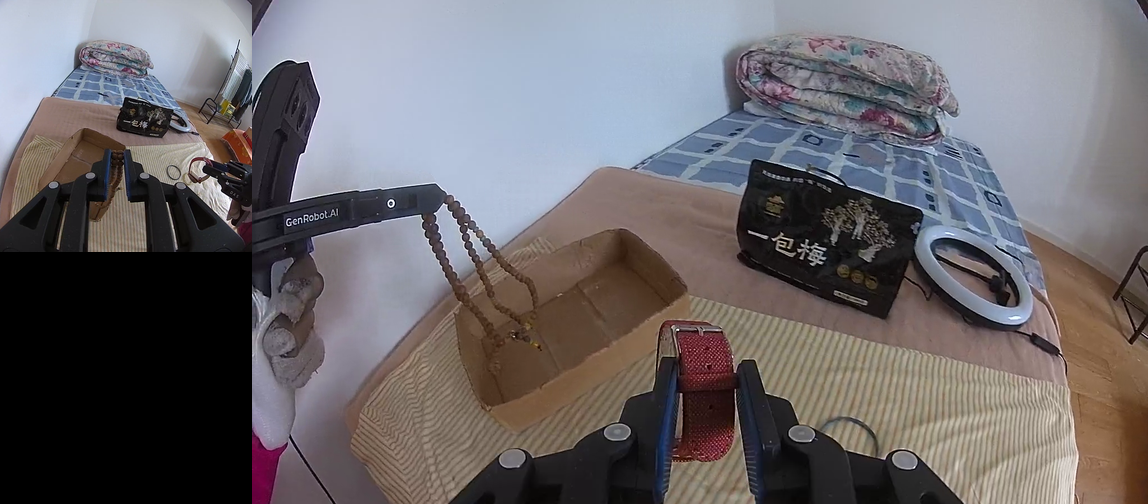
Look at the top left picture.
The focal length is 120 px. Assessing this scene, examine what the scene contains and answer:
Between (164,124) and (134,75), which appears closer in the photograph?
(164,124)

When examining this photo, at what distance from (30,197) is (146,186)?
343 mm

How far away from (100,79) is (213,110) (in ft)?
5.995

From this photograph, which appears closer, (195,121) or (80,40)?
(80,40)

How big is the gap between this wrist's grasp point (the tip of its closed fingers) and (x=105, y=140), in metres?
0.273

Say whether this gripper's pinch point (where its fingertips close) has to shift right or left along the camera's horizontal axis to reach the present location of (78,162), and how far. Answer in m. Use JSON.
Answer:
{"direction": "left", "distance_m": 0.138}

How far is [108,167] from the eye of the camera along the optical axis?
9.1 centimetres

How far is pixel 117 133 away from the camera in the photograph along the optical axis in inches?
20.05

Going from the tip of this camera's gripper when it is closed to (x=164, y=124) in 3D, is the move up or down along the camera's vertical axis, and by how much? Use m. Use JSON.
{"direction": "up", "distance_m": 0.038}

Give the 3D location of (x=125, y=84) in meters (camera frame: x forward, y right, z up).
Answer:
(0.999, -0.002, 0.365)

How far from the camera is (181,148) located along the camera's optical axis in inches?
21.85

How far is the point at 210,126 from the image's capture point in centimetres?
171.3

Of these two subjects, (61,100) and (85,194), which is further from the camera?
(61,100)

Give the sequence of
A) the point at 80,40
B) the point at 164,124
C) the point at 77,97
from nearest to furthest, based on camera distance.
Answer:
the point at 164,124 → the point at 77,97 → the point at 80,40

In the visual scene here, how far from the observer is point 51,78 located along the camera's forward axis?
546 mm

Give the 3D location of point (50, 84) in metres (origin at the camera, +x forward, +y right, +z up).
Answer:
(0.552, -0.427, 0.239)

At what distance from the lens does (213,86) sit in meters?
1.817

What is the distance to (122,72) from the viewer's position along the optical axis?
111.1 centimetres

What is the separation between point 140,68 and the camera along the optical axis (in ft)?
3.647

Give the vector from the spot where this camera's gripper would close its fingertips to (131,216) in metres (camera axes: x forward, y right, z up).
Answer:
(0.142, 0.032, -0.229)

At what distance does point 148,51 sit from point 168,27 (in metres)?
0.507

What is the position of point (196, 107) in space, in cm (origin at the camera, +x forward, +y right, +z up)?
(209.8, 142.4, 35.1)

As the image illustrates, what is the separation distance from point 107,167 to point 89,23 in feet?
5.192

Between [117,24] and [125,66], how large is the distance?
0.689m

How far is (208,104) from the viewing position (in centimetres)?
176.6

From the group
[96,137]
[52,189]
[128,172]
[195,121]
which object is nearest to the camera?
[52,189]

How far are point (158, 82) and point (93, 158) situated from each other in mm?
1281
